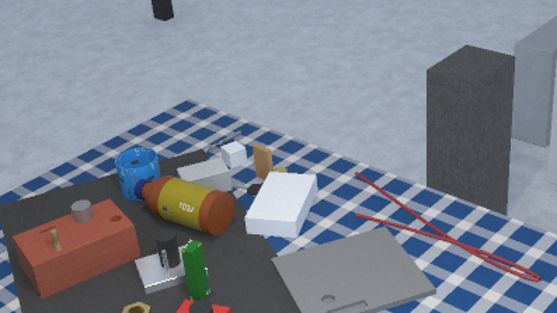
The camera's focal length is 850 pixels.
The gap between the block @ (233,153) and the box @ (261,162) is 43 millimetres.
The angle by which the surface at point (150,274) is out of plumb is 89 deg.
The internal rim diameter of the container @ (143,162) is 60 millimetres.
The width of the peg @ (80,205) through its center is 26 millimetres.
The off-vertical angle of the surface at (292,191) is 90 deg.
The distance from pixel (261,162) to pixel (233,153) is 63 millimetres.
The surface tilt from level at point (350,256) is 0 deg.
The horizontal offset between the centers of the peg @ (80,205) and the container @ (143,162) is 150 millimetres.
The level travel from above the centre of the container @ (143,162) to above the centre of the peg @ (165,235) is 212 millimetres.
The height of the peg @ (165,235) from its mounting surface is 43 millimetres.
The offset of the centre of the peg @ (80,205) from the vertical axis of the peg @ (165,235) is 132 millimetres.
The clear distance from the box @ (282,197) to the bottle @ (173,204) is 25 millimetres.
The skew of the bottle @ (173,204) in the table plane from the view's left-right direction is 34 deg.
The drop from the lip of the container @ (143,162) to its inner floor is 49 millimetres.
